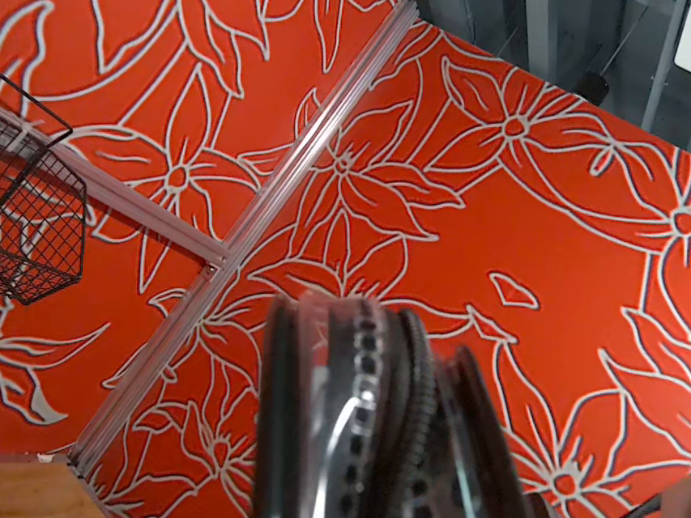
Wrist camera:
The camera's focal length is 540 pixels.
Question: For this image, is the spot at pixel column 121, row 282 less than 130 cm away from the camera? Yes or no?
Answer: yes

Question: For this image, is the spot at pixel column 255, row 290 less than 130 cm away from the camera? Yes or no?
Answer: yes

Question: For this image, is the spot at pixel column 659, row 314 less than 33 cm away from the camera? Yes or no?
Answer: no

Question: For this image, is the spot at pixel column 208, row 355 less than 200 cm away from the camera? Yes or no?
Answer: yes

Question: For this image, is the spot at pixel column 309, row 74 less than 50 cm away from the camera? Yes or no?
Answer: no

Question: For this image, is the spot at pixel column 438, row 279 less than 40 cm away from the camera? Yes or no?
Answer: no

